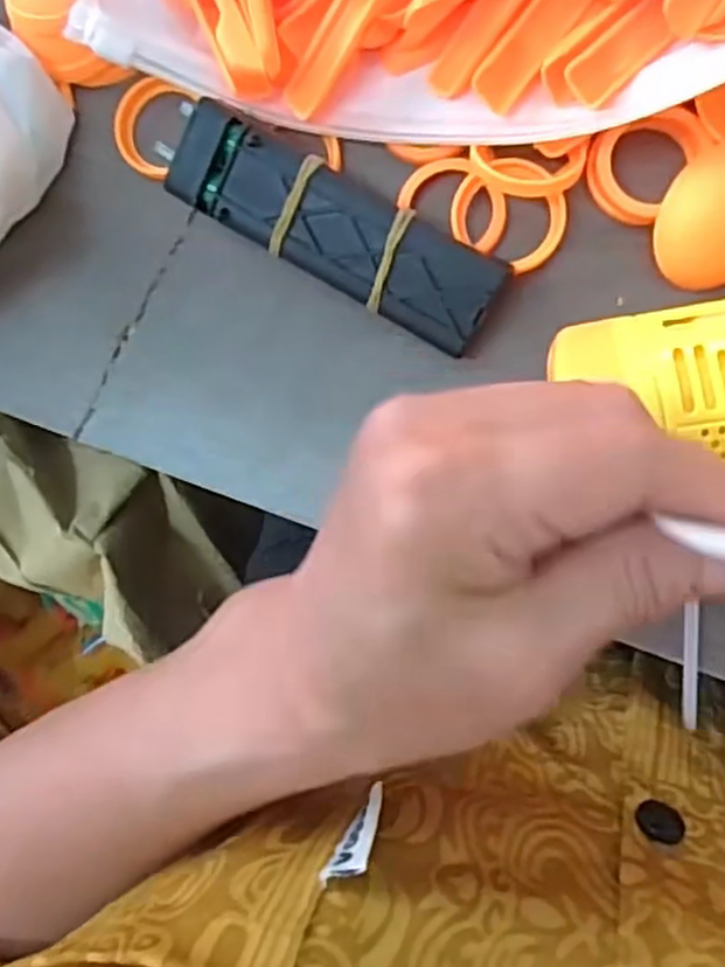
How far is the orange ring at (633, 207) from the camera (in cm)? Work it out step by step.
Endpoints: (684, 106), (602, 210)
True span ~ 4.0 cm
Span in pixels = sqrt((684 - 602)**2 + (210 - 106)**2) = 132 px
Focal length ~ 850 px
Depth = focal length * true span / span in pixels = 850 * 4.0 / 132 = 25.8 cm
